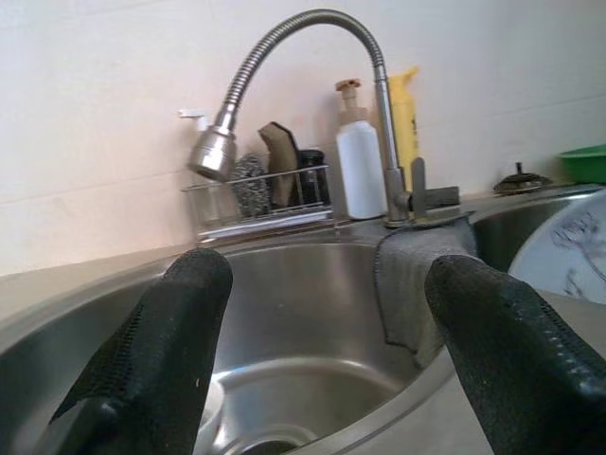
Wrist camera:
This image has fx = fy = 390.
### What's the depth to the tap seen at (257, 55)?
From the lens, the tap seen at (257, 55) is about 38.4 cm away.

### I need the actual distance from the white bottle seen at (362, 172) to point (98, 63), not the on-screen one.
The straight-line distance between the white bottle seen at (362, 172) and point (98, 63) is 42.9 cm.

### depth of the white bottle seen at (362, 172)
From where the picture was taken, the white bottle seen at (362, 172) is about 54.4 cm away.

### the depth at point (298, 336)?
Point (298, 336) has a depth from the camera of 52.8 cm.

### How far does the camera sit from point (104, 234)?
Point (104, 234) lies at roughly 62.1 cm from the camera.

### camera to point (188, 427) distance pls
Measured from the camera, point (188, 427) is 7.2 cm away.

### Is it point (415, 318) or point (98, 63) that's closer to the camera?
In the depth comparison of point (415, 318) and point (98, 63), the closer one is point (415, 318).

